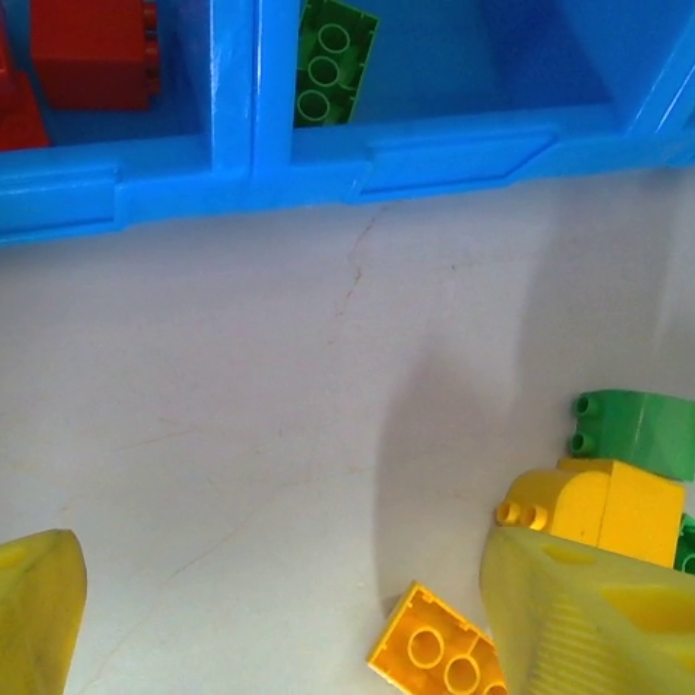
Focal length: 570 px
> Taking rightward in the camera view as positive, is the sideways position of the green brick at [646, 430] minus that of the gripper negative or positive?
positive
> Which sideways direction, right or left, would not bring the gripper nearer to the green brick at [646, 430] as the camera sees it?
left
